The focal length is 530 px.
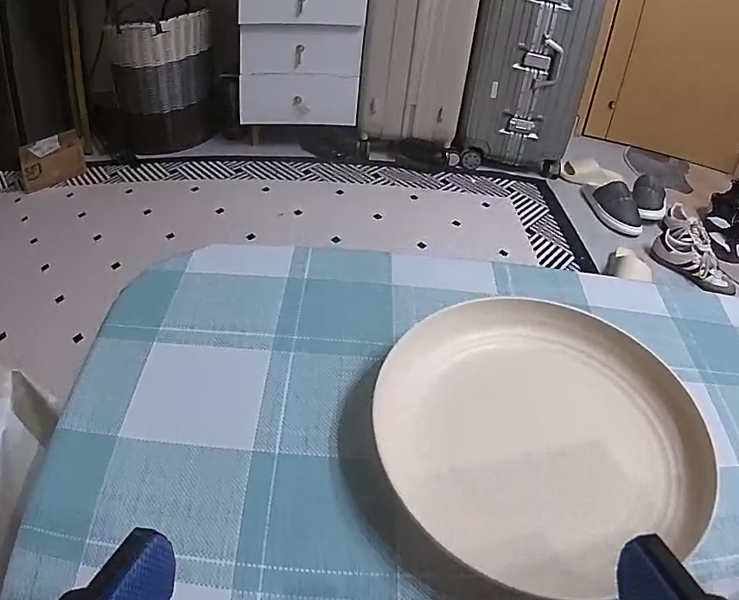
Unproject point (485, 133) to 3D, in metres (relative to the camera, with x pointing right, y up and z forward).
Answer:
(0.418, 0.628, 1.875)

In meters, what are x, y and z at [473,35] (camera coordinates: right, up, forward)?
(0.345, 0.939, 1.675)

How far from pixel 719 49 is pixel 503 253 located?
1.941 metres

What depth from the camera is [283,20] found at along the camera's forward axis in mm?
1622

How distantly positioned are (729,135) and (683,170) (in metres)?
0.456

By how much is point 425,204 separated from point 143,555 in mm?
1683

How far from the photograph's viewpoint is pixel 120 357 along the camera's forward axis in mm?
363

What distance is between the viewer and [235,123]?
1.985m

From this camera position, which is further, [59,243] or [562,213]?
[562,213]

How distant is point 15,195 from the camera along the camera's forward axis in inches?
66.05

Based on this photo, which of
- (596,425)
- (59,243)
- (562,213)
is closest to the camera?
(596,425)

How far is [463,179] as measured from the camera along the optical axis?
189.4 centimetres

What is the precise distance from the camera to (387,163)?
6.337 ft

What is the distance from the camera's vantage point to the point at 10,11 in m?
1.432

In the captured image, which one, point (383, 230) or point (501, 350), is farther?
point (383, 230)

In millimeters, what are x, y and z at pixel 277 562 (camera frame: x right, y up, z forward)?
(-51, -139, 257)

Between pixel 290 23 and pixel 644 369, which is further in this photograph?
pixel 290 23

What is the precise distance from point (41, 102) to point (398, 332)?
214.4 cm

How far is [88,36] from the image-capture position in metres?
1.944

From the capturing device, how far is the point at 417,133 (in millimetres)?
1897

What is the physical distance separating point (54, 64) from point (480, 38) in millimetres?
1698

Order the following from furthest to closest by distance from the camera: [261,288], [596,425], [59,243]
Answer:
[59,243] > [261,288] > [596,425]

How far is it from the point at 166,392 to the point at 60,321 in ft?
3.478
